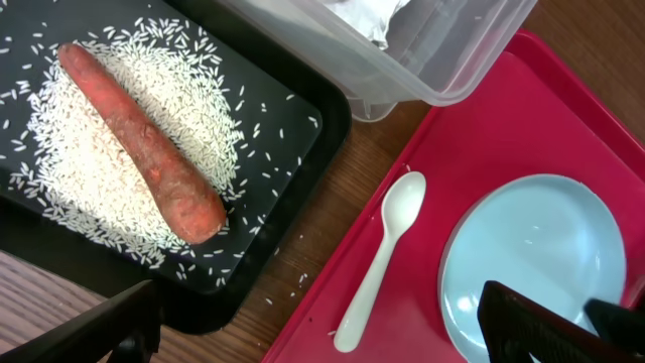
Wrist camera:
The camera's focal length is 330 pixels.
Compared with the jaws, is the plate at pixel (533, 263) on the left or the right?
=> right
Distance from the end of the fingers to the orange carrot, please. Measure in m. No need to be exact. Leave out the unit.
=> 0.16
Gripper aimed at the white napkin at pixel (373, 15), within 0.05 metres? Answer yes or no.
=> No
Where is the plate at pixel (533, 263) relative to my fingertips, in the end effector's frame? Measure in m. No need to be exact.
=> 0.20 to the right, 0.13 down and 0.17 forward
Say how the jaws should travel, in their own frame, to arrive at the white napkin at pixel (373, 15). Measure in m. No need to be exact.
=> 0.04 to the right, 0.08 up and 0.18 forward
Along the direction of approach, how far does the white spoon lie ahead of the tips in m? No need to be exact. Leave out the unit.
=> 0.14
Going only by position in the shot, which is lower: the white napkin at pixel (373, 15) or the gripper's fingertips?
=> The gripper's fingertips
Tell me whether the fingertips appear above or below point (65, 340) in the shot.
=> Above
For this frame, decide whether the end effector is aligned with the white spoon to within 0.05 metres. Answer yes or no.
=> No
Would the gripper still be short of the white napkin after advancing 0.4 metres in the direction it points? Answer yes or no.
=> No
